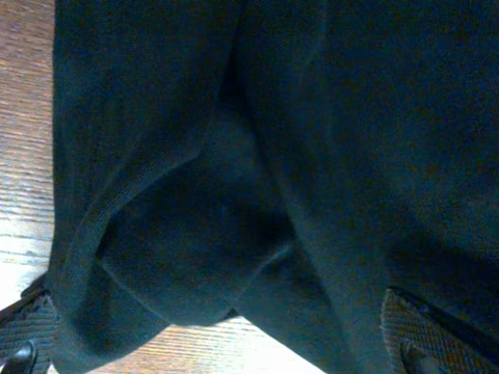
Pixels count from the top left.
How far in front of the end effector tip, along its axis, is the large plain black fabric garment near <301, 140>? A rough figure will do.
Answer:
6 centimeters
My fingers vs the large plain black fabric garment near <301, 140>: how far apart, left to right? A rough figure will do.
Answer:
right: 3 centimeters
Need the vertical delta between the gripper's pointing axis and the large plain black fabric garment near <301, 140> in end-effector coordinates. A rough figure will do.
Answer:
up: 3 centimeters
